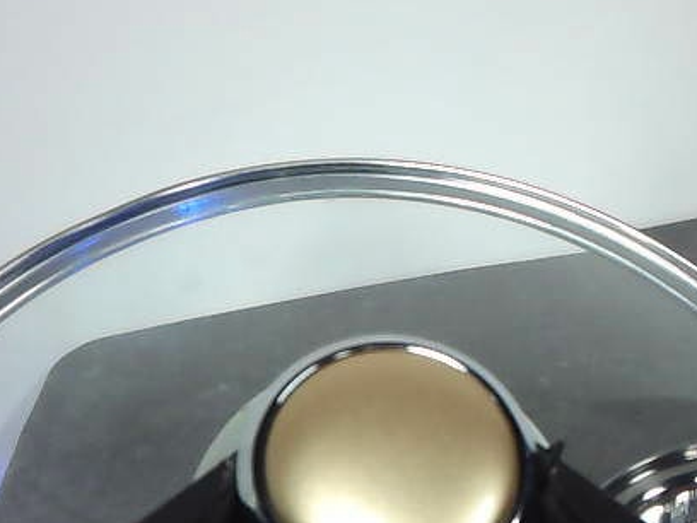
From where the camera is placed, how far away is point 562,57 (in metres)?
0.776

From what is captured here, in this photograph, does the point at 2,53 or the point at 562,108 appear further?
the point at 562,108

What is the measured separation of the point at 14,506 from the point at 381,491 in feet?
2.264

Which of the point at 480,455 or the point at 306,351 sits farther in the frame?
the point at 306,351

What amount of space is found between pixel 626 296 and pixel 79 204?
1.861 ft

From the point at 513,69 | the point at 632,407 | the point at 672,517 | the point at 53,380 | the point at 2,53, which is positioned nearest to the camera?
the point at 672,517

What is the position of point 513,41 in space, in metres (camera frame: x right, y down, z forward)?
(0.160, -0.212, 0.763)

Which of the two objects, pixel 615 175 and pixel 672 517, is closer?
pixel 672 517

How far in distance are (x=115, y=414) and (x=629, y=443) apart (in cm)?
49.0

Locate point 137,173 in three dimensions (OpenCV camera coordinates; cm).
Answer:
(-21.1, -8.7, 79.9)

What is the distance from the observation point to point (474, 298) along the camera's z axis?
840 millimetres

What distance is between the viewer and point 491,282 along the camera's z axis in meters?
0.858

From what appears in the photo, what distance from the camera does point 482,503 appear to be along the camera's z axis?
99mm

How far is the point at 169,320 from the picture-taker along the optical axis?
2.962 feet

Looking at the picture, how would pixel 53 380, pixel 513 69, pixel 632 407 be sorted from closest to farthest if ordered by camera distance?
pixel 632 407 < pixel 513 69 < pixel 53 380

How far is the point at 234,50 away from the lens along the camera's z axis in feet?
2.440

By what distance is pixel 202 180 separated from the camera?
0.701 feet

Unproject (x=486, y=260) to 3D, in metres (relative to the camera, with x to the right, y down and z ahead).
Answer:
(0.161, -0.001, 0.901)

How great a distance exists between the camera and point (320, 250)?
2.859 ft

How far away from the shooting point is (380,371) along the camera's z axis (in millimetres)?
113

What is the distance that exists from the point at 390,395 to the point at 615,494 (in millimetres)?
349

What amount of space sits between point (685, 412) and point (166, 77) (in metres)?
0.556

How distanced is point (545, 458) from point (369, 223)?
0.742 metres
